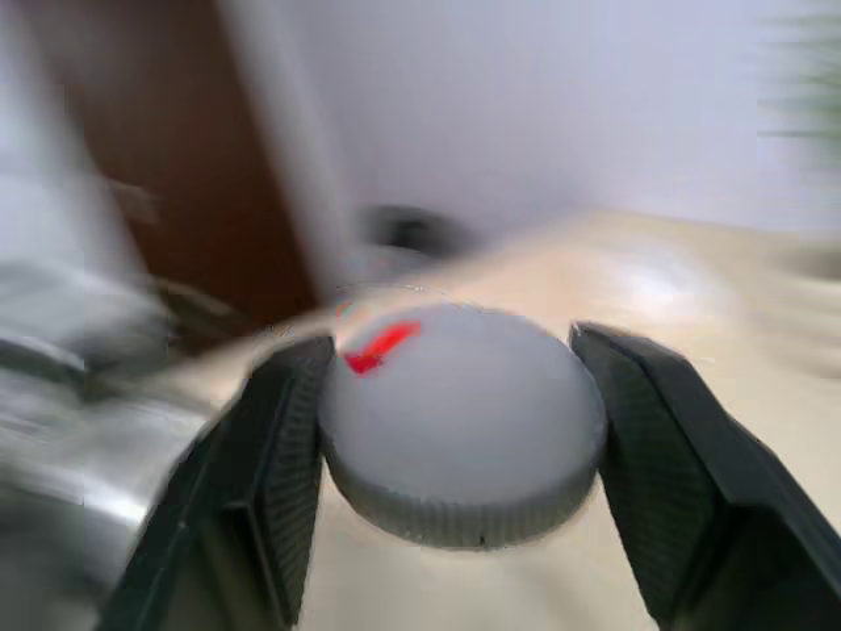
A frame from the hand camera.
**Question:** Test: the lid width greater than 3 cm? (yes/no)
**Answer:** yes

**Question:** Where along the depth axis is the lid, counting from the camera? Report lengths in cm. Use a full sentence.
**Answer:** From where the picture was taken, the lid is about 8.2 cm away.

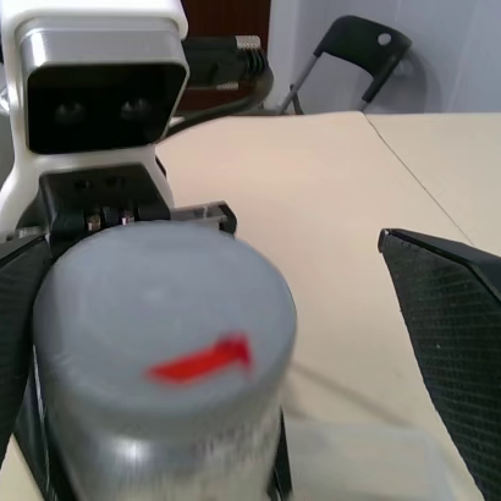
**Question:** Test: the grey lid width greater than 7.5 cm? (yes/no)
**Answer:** no

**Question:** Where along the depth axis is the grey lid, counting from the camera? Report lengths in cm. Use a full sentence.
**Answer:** From where the picture was taken, the grey lid is about 8.3 cm away.

